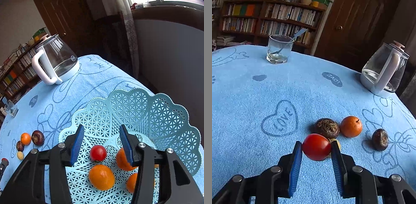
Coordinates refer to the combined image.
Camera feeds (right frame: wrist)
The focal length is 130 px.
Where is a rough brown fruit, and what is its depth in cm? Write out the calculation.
Position in the image: (326, 128)
Edge pixels: (316, 121), (338, 135)
Apparent size = √((338 - 316)² + (135 - 121)²) = 26 px
Physical size ≈ 4.1 cm
Distance from the camera = focal length · physical size / apparent size = 130 · 4.1 / 26 = 20.5 cm
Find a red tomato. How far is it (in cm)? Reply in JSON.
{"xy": [317, 147], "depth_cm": 11.5}
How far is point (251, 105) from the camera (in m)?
0.200
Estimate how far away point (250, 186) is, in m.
0.066
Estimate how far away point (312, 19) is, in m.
1.332
